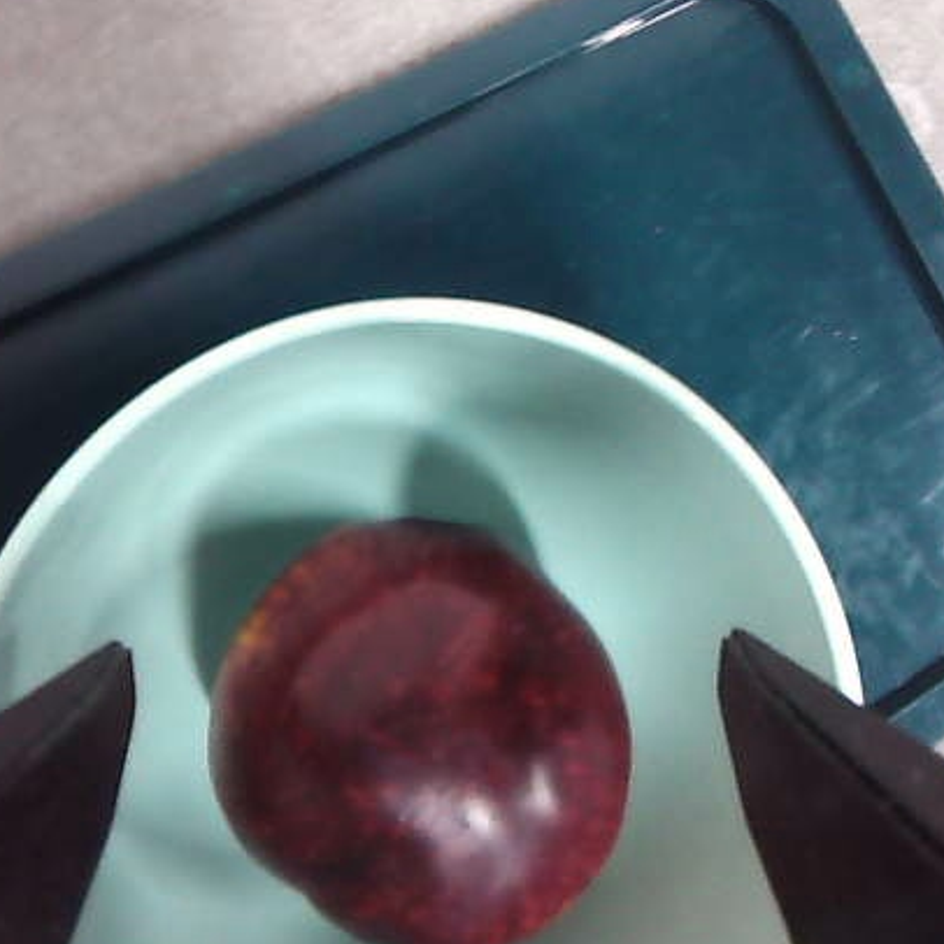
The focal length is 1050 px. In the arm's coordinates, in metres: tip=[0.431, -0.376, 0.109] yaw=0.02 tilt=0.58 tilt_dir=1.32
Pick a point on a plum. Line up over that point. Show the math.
Plum: at (424, 733)
Where the gripper would land: (415, 662)
Offset right in the image ≈ 0.001 m
Offset up in the image ≈ -0.009 m
Image right, in the arm's axes = (cos(yaw), sin(yaw)) = (cos(0.02), sin(0.02)) = (1.000, 0.020)
Image up, in the arm's axes = (-sin(yaw), cos(yaw)) = (-0.020, 1.000)
Move = offset right × image right + offset up × image up = 0.001 × (1.000, 0.020) + (-0.009) × (-0.020, 1.000) = (0.001, -0.009) m
New position = tip + move = (0.431, -0.376) + (0.001, -0.009) = (0.432, -0.385) m
Distance to move = √(0.001² + (-0.009)²) = 0.009 m
Already lined up (within 0.02 m)? 0.009 < 0.02, so yes
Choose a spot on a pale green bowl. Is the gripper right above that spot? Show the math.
Pale green bowl: at (691, 484)
Where the gripper would land: (415, 662)
Offset right in the image ≈ 0.045 m
Offset up in the image ≈ 0.026 m
Image right, in the arm's axes = (cos(yaw), sin(yaw)) = (cos(0.02), sin(0.02)) = (1.000, 0.020)
Image up, in the arm's axes = (-sin(yaw), cos(yaw)) = (-0.020, 1.000)
Move = offset right × image right + offset up × image up = 0.045 × (1.000, 0.020) + 0.026 × (-0.020, 1.000) = (0.044, 0.027) m
New position = tip + move = (0.431, -0.376) + (0.044, 0.027) = (0.475, -0.349) m
Distance to move = √(0.044² + 0.027²) = 0.052 m
Lined up (within 0.02 m)? 0.052 ≥ 0.02, so no
